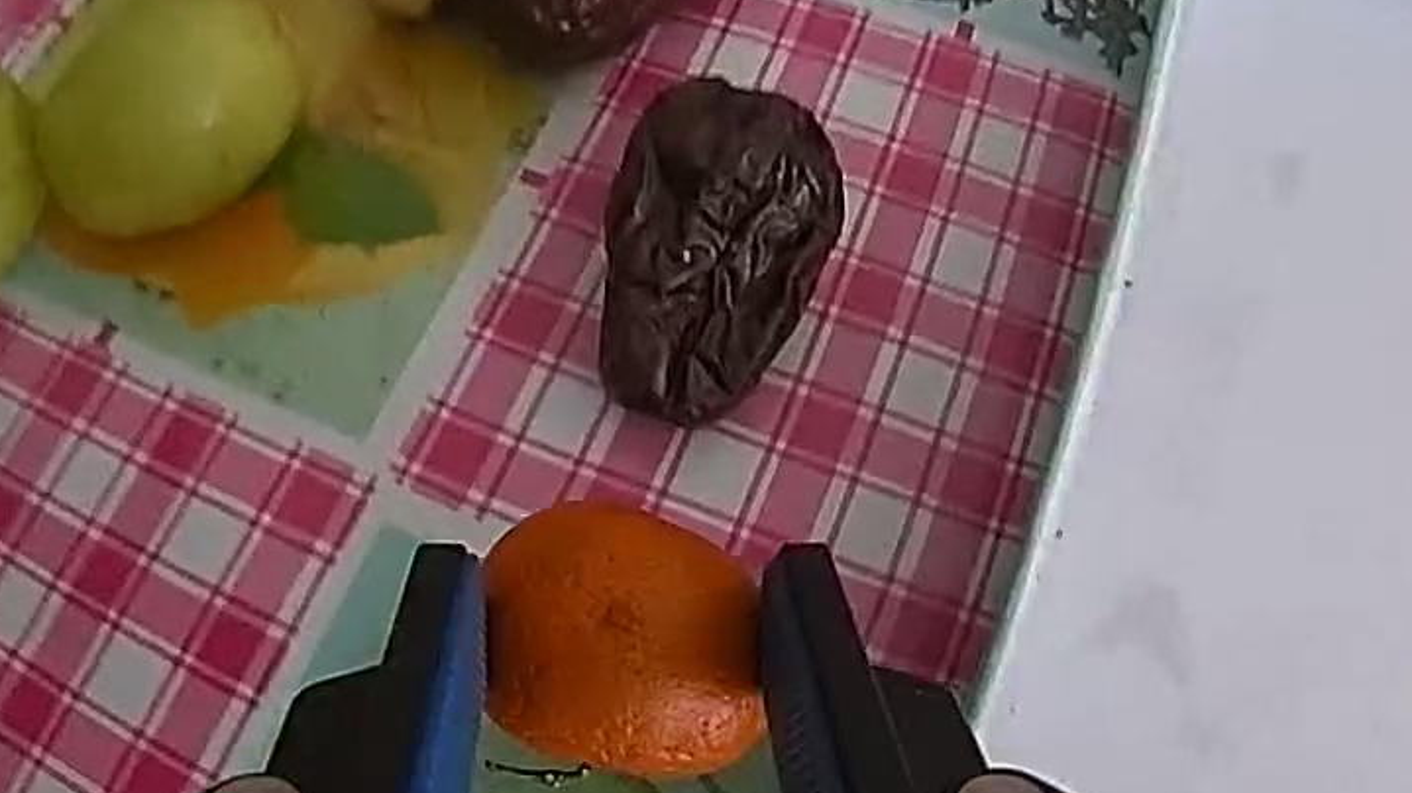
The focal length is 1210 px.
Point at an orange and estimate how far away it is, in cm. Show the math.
Location: (619, 627)
Edges: (622, 506), (626, 771)
Span in pixels = √((626 - 622)² + (771 - 506)²) = 265 px
Real span ≈ 2.7 cm
Distance = focal length · real span / span in pixels = 1210 · 2.7 / 265 = 12.3 cm
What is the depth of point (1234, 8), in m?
0.229
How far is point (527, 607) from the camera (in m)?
0.117
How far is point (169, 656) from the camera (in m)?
0.175
